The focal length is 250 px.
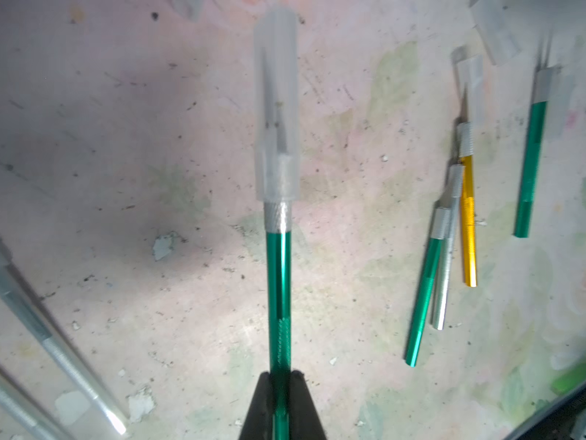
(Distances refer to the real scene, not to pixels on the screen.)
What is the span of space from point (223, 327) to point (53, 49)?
5.81 inches

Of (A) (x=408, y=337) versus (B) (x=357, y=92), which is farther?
(A) (x=408, y=337)

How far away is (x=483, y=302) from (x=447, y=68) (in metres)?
0.169

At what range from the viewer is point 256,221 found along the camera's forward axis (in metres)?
0.141

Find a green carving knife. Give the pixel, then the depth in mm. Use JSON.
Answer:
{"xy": [278, 285], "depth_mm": 78}

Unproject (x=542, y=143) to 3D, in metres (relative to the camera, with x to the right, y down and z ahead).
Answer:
(0.188, -0.054, 0.199)

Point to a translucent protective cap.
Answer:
(277,106)

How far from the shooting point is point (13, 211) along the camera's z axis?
0.348 feet

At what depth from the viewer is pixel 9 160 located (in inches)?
4.09

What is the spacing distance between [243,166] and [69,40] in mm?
88

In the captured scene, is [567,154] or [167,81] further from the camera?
[567,154]

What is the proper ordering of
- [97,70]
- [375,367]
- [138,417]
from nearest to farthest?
[97,70], [138,417], [375,367]

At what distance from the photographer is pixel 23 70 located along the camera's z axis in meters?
0.102

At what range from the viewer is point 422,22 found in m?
0.156

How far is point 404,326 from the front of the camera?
187 millimetres

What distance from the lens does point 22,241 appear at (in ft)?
0.355

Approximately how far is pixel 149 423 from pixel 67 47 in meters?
0.187

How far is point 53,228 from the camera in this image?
11.2cm

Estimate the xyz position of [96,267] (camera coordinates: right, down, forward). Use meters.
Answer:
(-0.100, 0.022, 0.119)
